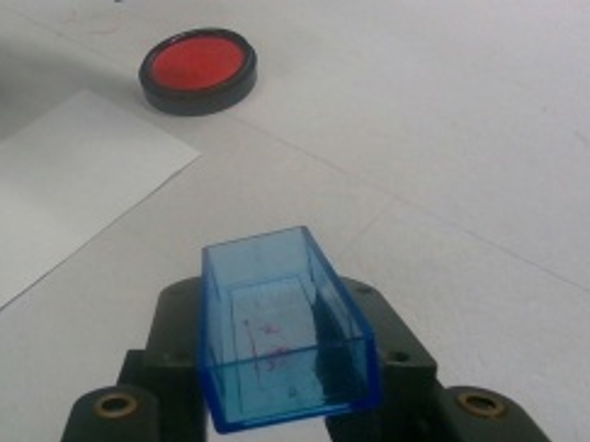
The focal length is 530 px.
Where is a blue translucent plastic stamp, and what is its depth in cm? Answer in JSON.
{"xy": [287, 367], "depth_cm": 7.3}
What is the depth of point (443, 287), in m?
0.214
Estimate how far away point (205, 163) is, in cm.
27.4
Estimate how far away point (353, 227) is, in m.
0.238
